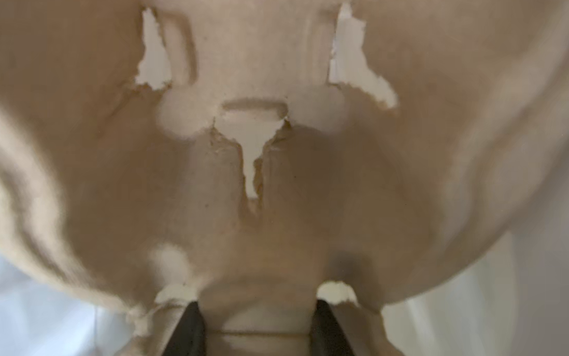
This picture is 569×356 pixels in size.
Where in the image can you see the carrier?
(250, 62)

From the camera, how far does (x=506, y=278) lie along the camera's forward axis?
0.350m

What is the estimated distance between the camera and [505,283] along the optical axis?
0.351 m

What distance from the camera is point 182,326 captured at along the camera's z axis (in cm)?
8.6

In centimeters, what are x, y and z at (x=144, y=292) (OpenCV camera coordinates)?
(-3.7, 2.8, 9.4)

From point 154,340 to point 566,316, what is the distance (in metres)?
0.402

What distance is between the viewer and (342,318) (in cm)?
9.2

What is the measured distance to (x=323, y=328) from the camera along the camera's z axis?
0.089m

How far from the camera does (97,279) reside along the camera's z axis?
0.087 metres

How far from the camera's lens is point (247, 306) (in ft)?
0.298

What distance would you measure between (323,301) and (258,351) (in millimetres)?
20

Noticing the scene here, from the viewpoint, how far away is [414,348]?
1.181 feet

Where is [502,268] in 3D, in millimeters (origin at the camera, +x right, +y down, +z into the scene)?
(193, 72, 348)

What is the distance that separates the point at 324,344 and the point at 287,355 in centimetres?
1.5
